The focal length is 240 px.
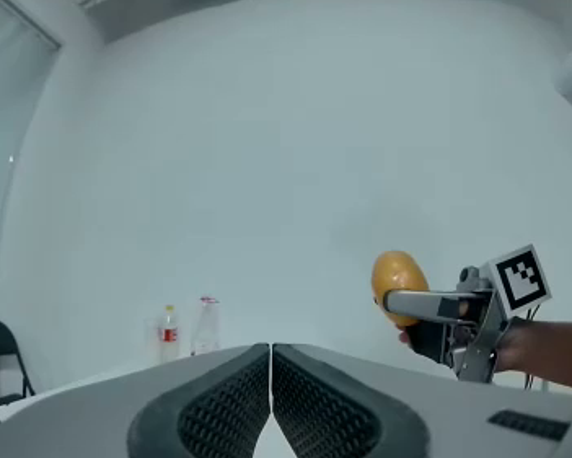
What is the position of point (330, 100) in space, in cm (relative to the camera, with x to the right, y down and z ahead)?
(18.5, -52.6, 93.3)

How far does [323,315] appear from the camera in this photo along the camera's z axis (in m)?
0.78

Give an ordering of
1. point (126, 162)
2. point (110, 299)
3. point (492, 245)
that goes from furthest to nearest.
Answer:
point (126, 162) → point (110, 299) → point (492, 245)

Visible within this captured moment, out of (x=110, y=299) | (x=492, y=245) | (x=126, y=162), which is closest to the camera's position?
(x=492, y=245)

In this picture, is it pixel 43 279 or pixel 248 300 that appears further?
pixel 43 279

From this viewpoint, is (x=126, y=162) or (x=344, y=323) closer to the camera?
(x=344, y=323)

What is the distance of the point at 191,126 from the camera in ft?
3.34

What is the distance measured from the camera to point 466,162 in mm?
804

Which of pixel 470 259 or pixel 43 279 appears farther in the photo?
pixel 43 279

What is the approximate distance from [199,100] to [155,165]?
1.234 feet

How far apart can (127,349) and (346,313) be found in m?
0.89

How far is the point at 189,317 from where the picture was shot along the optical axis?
0.84 metres

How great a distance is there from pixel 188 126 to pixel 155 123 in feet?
0.68

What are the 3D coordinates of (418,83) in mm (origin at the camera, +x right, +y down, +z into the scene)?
(568, -611, 893)

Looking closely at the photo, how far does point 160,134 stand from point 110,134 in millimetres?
381

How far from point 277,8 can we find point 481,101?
1160 mm

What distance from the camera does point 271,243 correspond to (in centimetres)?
85.2

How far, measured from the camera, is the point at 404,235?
0.79 metres

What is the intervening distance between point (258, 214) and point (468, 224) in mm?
750

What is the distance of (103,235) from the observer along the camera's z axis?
0.98 meters

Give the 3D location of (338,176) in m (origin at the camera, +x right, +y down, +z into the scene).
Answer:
(0.188, -0.186, 0.864)

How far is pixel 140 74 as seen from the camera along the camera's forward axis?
1.18 meters

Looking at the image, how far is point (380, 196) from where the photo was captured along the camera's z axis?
2.717 feet
